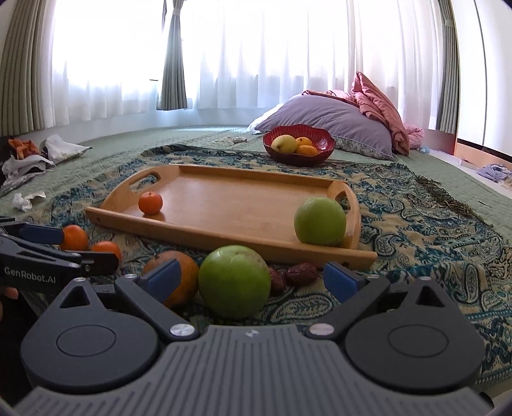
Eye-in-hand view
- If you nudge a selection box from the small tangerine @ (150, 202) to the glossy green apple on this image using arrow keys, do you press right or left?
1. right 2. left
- 1. right
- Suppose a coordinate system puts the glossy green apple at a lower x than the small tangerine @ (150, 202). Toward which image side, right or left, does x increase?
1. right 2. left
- 2. left
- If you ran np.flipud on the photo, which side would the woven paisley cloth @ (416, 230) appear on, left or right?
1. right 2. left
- 1. right
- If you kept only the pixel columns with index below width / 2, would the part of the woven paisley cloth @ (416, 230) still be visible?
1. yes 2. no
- 2. no
